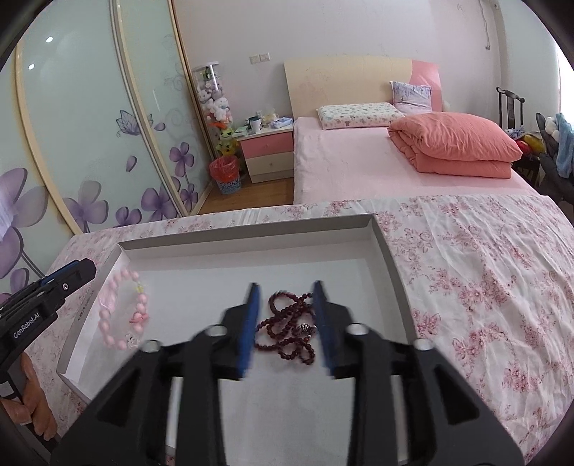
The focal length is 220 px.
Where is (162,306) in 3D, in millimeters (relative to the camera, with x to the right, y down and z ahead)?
(-128, 76, 194)

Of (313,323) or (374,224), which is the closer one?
(313,323)

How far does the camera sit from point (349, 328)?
76mm

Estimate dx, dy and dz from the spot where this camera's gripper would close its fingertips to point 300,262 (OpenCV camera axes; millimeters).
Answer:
(13, -8, 82)

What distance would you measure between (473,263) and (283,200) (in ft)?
5.050

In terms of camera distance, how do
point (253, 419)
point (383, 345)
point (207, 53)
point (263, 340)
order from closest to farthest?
point (383, 345), point (253, 419), point (263, 340), point (207, 53)

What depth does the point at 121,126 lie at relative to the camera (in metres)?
0.916

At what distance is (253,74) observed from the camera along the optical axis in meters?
1.595

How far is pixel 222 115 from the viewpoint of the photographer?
1684 mm

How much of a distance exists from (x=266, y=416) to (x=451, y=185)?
1047 mm

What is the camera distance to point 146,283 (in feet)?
0.727

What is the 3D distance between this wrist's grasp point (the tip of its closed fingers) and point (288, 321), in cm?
4.5

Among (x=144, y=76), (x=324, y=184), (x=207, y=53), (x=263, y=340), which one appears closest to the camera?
(x=263, y=340)

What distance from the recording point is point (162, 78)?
119.7cm

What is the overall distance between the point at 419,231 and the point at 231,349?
0.227 metres

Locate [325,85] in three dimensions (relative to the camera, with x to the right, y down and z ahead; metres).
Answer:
(0.340, -1.267, 1.584)

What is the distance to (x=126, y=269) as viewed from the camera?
9.69 inches

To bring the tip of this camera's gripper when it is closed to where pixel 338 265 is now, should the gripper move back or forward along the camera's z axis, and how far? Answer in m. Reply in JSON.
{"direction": "forward", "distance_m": 0.071}

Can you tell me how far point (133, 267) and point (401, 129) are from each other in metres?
1.323

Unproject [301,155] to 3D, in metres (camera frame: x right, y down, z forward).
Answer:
(0.083, -0.434, 1.190)

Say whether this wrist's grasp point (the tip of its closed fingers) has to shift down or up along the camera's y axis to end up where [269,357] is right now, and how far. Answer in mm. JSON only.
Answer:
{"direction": "down", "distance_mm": 56}

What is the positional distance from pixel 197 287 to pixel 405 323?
18.9cm

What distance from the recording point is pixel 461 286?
0.152 m

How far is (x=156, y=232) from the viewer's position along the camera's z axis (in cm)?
30.7

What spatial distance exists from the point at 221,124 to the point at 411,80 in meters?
1.799

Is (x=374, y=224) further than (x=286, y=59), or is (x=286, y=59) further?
(x=286, y=59)
